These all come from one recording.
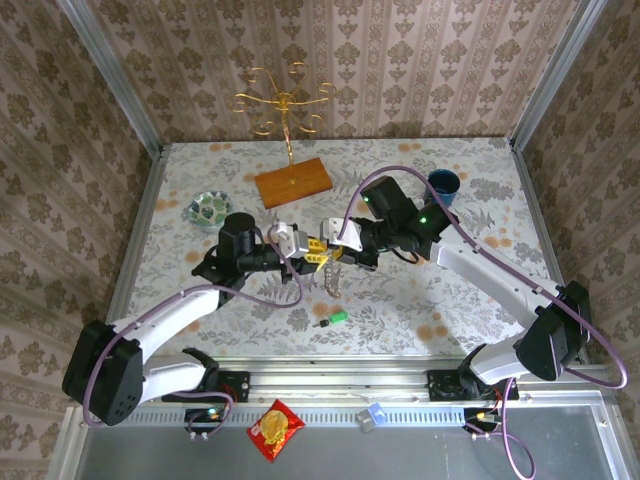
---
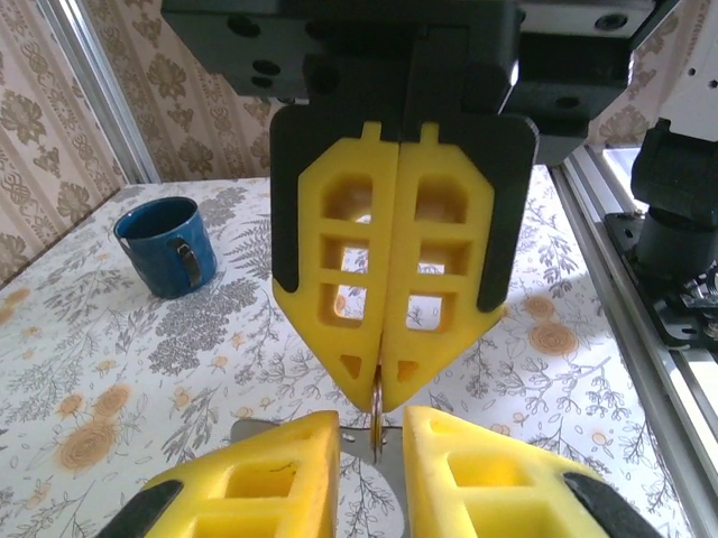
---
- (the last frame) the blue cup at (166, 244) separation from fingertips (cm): 40.8
